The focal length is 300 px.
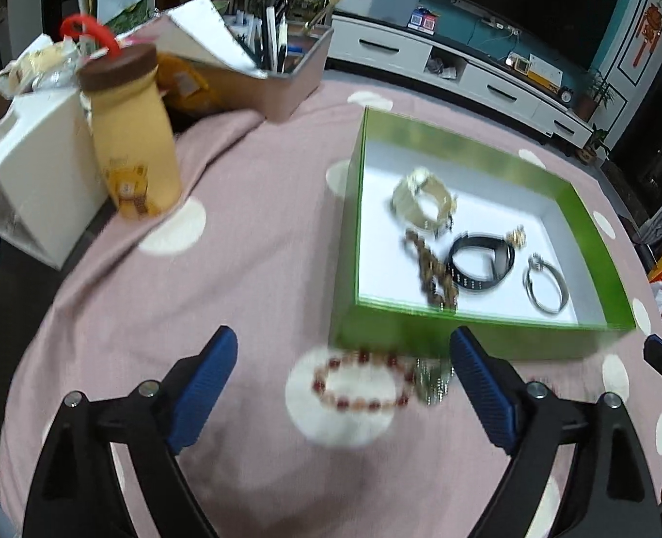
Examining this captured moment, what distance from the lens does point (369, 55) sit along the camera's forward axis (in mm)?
1390

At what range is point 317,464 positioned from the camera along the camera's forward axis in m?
0.151

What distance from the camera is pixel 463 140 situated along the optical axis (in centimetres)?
25.9

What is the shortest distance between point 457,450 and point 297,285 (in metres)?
0.168

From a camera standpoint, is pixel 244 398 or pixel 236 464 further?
pixel 244 398

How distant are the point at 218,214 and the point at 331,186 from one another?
0.112 meters

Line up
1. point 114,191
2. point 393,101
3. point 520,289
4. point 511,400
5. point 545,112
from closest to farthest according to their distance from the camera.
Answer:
point 511,400 → point 114,191 → point 520,289 → point 393,101 → point 545,112

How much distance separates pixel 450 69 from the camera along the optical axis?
143.1 centimetres

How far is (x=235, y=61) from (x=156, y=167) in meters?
0.152

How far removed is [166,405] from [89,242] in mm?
222

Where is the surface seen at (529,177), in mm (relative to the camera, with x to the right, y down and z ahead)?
(231, -103, 277)

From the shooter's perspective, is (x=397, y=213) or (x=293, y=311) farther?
(x=397, y=213)

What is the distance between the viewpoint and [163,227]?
220mm

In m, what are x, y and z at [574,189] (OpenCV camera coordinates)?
(0.297, -0.091, 0.263)

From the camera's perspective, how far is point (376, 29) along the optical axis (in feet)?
4.064

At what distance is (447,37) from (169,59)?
1.982m

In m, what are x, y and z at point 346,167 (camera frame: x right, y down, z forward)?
(0.016, -0.108, 0.304)

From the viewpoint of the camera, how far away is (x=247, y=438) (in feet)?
0.501

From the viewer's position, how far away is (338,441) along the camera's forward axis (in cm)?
16.1

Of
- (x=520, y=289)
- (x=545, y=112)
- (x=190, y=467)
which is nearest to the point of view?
(x=190, y=467)

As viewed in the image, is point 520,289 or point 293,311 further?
point 520,289

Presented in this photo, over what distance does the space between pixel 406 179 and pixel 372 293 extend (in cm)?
10.8

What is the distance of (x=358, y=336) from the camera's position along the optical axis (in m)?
0.170
